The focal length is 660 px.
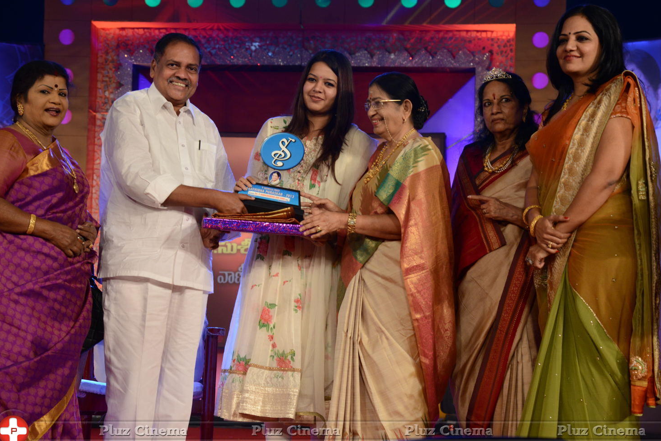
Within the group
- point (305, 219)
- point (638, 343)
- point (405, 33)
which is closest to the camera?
point (638, 343)

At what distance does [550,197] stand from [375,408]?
1166mm

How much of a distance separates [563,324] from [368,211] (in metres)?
1.01

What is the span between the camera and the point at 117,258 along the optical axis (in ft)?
9.82

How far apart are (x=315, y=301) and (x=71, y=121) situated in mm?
3827

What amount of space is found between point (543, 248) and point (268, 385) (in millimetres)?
1346

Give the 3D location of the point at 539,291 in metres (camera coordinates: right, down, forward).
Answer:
(0.89, 0.30, 2.82)

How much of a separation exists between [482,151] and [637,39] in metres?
2.86

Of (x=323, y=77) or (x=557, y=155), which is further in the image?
(x=323, y=77)

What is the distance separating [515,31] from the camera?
5.94 m

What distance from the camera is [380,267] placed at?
3.04 metres

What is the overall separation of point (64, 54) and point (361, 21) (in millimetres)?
2706

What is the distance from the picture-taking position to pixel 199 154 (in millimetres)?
3271

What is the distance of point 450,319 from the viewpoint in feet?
10.00

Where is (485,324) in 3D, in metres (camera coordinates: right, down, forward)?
(0.72, 0.48, 3.09)

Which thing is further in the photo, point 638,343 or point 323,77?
point 323,77

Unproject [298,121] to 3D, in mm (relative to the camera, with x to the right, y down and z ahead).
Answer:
(-162, -499, 3336)

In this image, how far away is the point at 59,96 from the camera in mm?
3025

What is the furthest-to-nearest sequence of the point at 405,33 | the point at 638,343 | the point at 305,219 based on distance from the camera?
the point at 405,33, the point at 305,219, the point at 638,343

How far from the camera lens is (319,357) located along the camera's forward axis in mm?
3090

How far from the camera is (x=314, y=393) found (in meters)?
3.04

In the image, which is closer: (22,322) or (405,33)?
(22,322)

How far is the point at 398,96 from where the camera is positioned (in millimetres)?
3167
